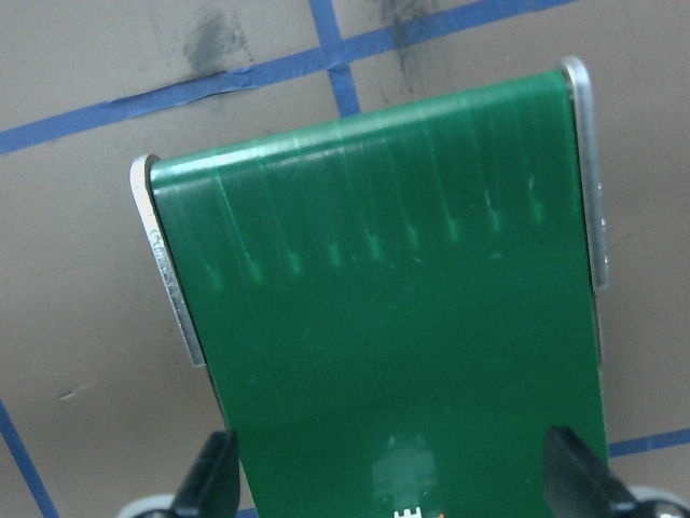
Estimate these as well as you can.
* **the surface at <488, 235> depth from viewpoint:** 7.0 inches
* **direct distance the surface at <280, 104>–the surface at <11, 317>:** 7.4 inches
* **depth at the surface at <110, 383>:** 11.0 inches
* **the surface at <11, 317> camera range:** 10.7 inches
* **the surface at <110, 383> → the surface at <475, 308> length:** 8.3 inches
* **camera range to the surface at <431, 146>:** 6.7 inches
